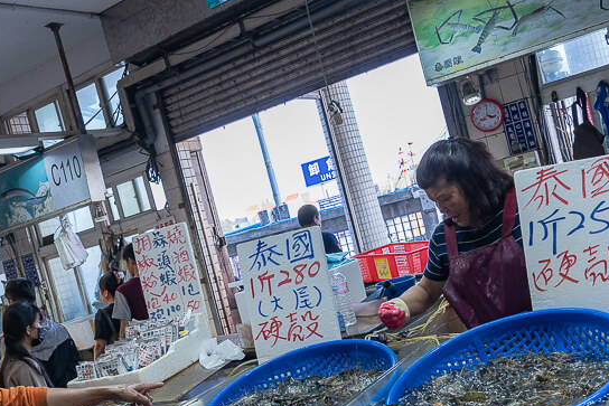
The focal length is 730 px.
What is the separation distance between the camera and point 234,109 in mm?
7414

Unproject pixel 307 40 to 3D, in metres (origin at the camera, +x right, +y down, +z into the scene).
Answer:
(0.02, -1.48, 6.83)

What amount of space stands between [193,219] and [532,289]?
5914 mm

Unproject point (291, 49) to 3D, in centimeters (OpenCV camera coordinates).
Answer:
(-13, -142, 692)

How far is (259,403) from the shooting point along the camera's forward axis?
7.54 ft

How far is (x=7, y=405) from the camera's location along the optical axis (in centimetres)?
216

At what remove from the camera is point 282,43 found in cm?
696

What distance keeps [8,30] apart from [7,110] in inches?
80.9

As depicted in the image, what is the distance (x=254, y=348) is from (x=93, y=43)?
6221 millimetres

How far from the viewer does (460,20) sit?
579 centimetres

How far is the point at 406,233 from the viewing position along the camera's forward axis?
1871 cm

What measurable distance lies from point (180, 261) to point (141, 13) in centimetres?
360

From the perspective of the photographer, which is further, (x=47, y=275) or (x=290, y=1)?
(x=47, y=275)

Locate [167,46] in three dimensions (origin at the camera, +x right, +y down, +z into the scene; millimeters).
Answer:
(-1416, -1603, 7574)

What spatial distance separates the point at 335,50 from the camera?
6674mm

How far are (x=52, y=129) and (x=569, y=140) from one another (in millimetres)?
6053

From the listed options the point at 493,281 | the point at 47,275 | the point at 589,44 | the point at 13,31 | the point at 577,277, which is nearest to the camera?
the point at 577,277

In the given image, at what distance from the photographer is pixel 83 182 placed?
759 cm

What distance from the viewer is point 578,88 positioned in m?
5.86

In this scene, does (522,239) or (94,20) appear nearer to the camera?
(522,239)

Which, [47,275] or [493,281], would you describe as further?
[47,275]

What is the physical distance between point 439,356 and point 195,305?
273 cm

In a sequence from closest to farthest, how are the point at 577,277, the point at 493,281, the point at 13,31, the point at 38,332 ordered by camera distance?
the point at 577,277
the point at 493,281
the point at 38,332
the point at 13,31
